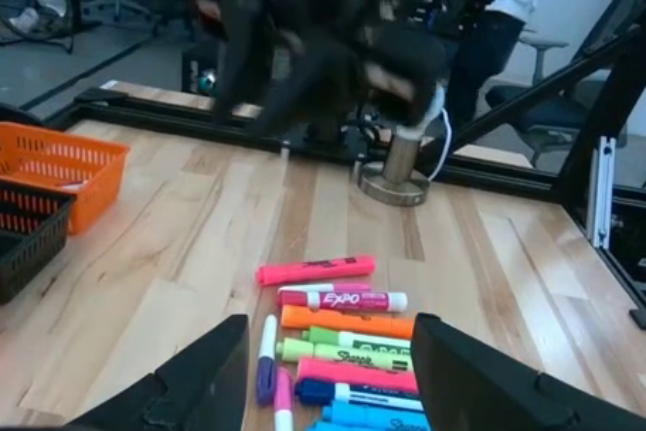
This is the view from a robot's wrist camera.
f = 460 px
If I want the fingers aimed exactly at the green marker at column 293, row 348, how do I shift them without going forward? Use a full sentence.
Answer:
To point right at the green marker at column 293, row 348, I need to shift 1.0 cm left and 13.1 cm down.
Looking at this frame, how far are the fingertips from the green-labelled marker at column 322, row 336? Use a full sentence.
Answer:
The distance from the fingertips to the green-labelled marker at column 322, row 336 is 26.3 cm.
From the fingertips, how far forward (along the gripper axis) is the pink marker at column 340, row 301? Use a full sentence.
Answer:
Ignoring sideways offset, the pink marker at column 340, row 301 is ahead of the fingertips along the gripper's axis by 27.1 cm.
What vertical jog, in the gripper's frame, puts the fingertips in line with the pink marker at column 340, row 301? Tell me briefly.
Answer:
It's 11.8 cm down in the gripper's frame.
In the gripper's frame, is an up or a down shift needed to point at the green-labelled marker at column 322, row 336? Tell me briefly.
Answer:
Move the gripper down.
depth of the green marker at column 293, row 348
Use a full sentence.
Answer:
The camera is separated from the green marker at column 293, row 348 by 35.5 cm.
